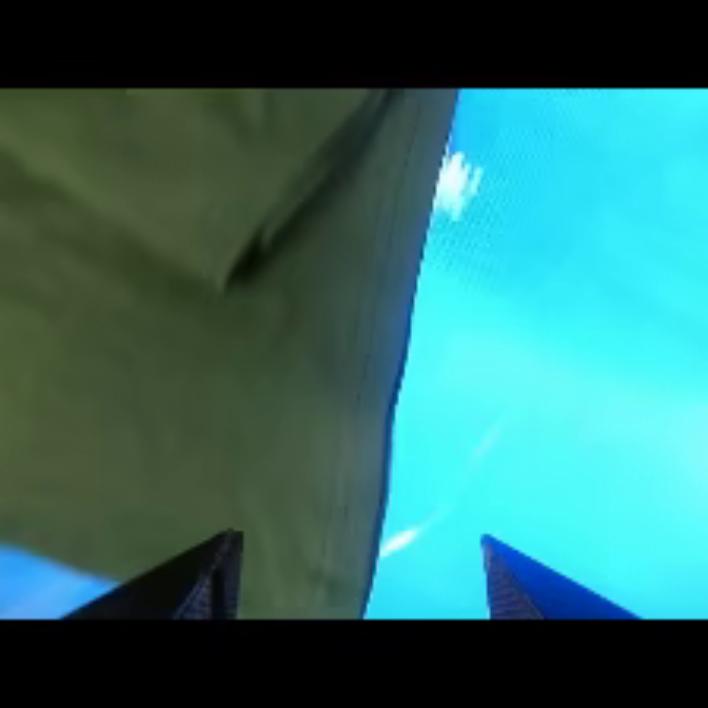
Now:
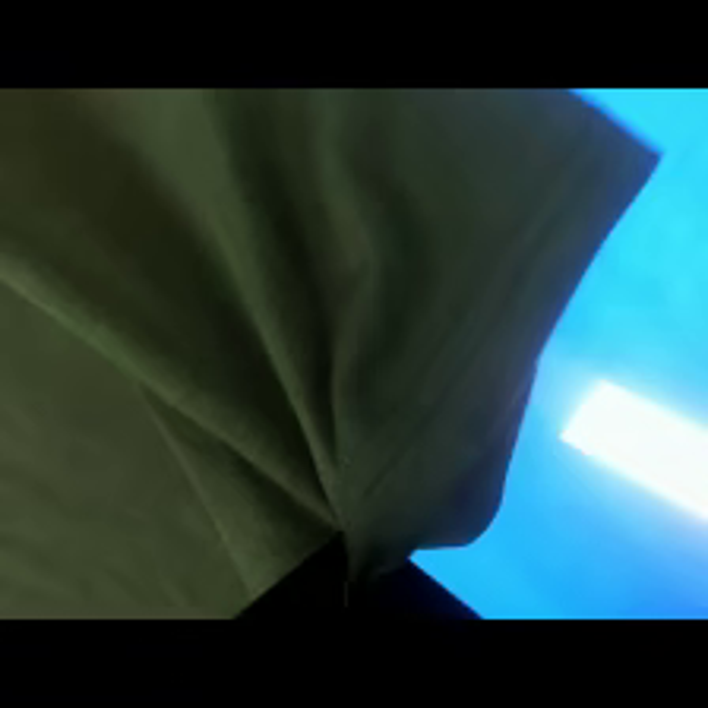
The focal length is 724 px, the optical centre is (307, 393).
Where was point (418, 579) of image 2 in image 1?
on the gripper
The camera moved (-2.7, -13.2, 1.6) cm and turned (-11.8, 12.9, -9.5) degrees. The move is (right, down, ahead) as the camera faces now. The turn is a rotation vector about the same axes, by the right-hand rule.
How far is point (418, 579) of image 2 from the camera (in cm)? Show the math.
Same point in image 1: it moves with the camera, so can't triangulate
Depth by eye ~ 15.7 cm
